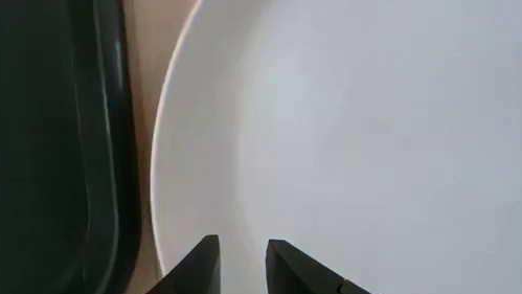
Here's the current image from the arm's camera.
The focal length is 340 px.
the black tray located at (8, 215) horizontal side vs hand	Left.
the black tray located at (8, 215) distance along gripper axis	36mm.
